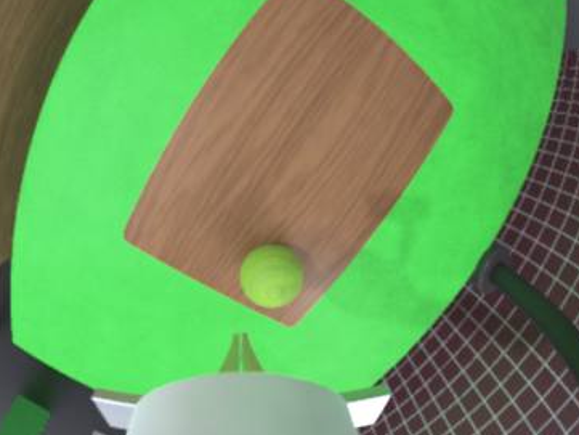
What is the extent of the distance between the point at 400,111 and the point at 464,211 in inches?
7.04

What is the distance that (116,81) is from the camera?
0.723 feet

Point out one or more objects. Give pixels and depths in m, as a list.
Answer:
- ball [271, 275]: 0.252 m

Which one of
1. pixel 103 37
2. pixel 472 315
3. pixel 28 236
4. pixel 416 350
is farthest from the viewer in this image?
pixel 416 350

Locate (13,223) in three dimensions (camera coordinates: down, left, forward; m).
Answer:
(-0.002, 0.650, 0.411)

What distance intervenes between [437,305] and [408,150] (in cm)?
26.4

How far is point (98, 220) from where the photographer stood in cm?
26.1

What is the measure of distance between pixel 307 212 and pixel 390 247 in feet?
0.42

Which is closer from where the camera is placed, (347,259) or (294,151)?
(294,151)

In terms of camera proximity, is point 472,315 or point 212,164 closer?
point 212,164

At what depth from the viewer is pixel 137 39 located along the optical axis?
0.693 feet

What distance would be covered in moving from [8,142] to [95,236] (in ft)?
1.13

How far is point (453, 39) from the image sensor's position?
10.64 inches

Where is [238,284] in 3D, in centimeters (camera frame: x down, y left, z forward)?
(8.1, 6.1, 31.8)

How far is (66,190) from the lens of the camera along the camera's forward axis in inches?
9.48

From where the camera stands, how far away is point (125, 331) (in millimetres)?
312

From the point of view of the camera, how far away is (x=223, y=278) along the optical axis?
312 millimetres

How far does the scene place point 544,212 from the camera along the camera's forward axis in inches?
17.33
